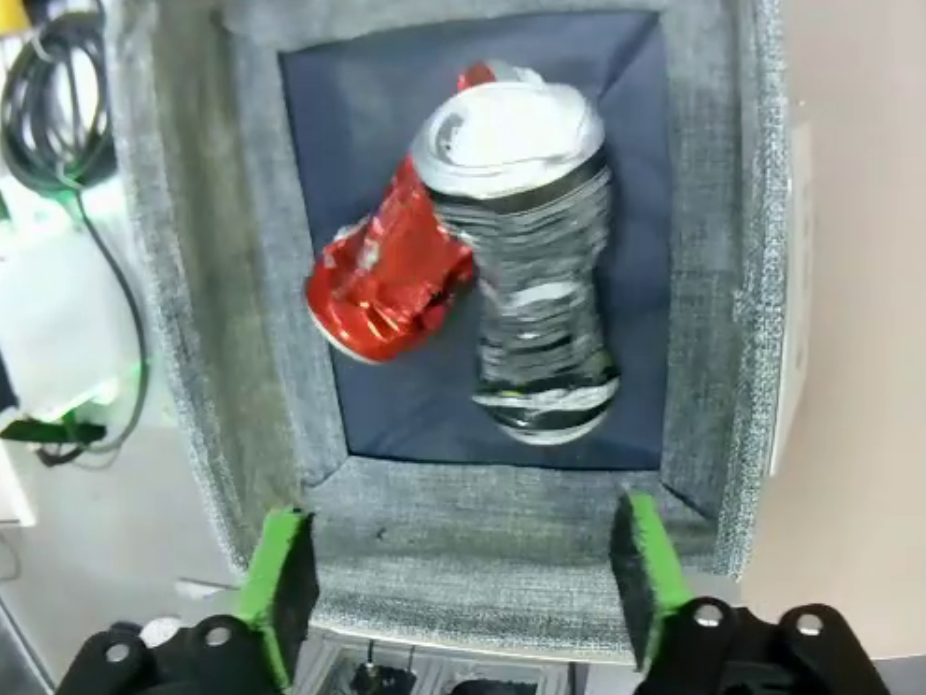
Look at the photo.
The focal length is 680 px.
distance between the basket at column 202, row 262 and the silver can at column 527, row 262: 13.2 cm
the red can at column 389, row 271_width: 6.0 cm
